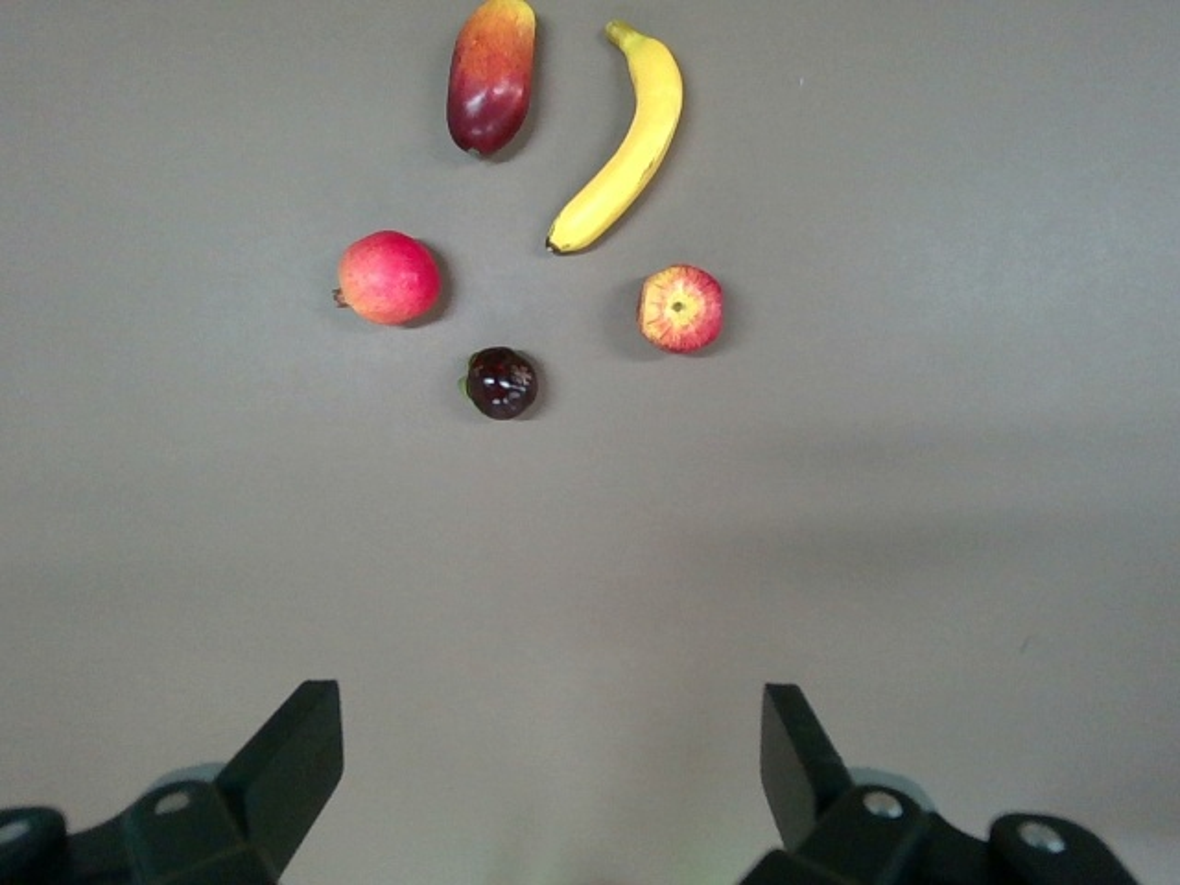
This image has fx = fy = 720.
**If the apple seen at (677,314) and the pinkish-red round fruit seen at (391,281) swapped places, would the apple seen at (677,314) end up farther right in the picture?
A: yes
B: no**
B

**Assuming grippers parked at each side edge of the image and the closer one picks things up, will the right gripper pick up the pinkish-red round fruit seen at (391,281)?
A: yes
B: no**
B

